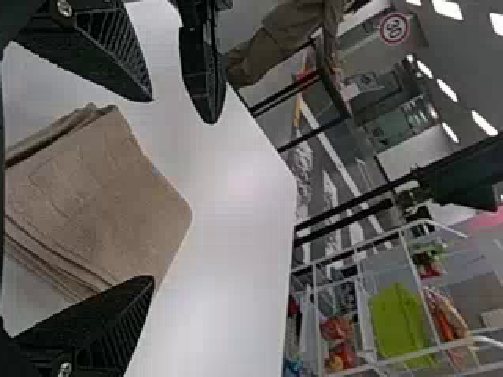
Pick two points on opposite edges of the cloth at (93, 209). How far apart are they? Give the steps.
Real size: about 17.1 cm
Edge pixels: (20, 263), (154, 165)
Size in pixels = sqrt((154 - 20)^2 + (263 - 165)^2) = 166 px
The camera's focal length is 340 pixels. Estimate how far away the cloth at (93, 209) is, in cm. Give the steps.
Depth = focal length * real size / size in pixels = 340 * 17.1 / 166 = 35.0 cm
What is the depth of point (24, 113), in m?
0.356
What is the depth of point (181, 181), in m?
0.544
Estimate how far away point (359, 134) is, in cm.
909.5
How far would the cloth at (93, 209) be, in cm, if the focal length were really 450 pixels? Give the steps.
Depth = focal length * real size / size in pixels = 450 * 17.1 / 166 = 46.4 cm
